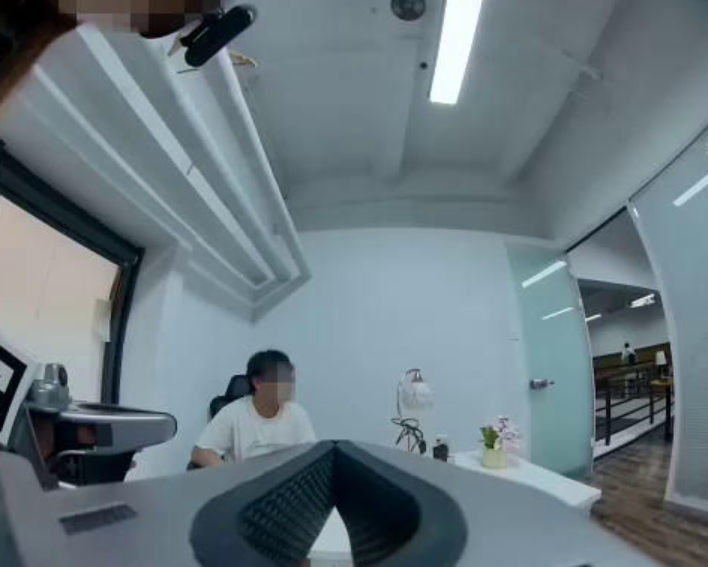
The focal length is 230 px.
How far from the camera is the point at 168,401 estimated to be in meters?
0.761

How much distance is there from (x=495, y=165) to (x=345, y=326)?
2.858 meters

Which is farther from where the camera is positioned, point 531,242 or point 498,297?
point 531,242

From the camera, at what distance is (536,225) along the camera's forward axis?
244.9 cm

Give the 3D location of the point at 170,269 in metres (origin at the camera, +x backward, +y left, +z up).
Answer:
(-0.925, 0.889, 0.105)

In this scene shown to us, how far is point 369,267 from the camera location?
203.5cm

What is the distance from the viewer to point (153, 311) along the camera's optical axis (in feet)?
2.740

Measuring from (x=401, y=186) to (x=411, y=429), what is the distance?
2545 mm

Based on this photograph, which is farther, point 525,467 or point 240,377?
point 240,377

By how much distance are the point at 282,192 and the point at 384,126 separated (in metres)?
1.310

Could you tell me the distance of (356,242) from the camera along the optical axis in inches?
84.78

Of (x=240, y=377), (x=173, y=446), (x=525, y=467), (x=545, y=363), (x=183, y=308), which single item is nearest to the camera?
(x=525, y=467)

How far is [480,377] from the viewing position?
1.616 meters

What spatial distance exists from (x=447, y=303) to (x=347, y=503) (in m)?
1.981

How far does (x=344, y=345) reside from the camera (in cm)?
174.8

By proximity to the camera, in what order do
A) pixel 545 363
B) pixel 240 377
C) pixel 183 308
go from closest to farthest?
pixel 183 308 → pixel 240 377 → pixel 545 363

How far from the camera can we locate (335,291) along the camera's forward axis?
1.943 metres

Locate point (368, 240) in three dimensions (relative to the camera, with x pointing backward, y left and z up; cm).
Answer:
(-215.8, -13.5, 40.5)

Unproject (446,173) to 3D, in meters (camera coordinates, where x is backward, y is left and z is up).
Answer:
(-2.719, -1.150, 1.409)

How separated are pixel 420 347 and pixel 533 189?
8.597 ft

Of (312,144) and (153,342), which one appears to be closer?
(153,342)

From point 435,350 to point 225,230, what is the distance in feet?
5.784

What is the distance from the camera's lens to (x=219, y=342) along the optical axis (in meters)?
1.353
